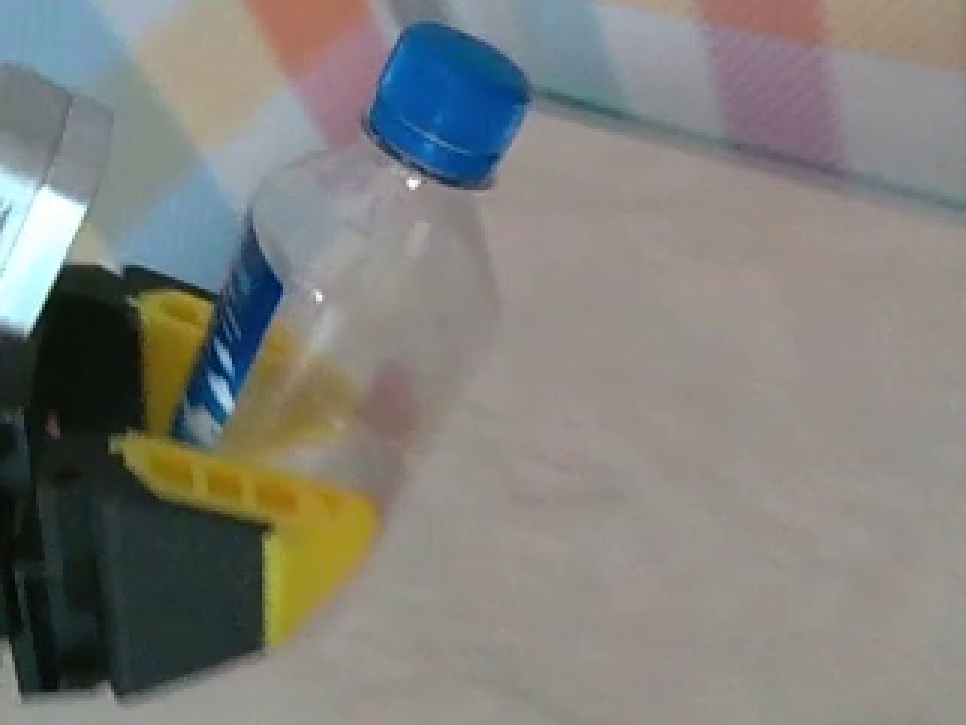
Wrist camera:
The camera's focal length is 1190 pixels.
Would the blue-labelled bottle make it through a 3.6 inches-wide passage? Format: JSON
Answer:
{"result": true}
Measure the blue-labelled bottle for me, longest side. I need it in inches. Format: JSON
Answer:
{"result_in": 4.1}
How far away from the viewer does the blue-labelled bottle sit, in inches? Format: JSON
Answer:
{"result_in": 10.0}
